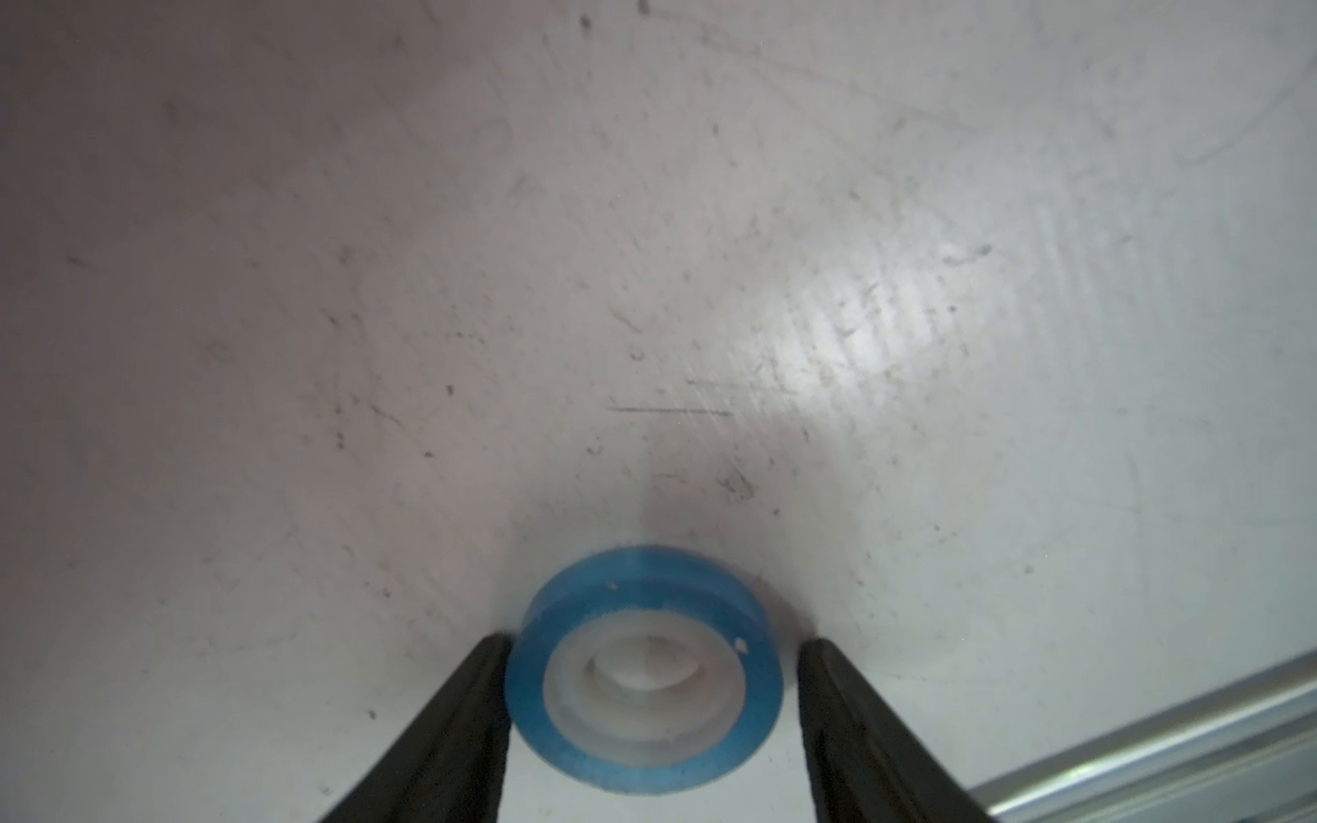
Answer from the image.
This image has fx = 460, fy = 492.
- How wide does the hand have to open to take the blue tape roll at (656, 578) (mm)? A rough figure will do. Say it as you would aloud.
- Fifty-three millimetres.
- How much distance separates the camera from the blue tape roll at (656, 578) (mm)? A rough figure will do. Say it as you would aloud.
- Eighty-three millimetres.
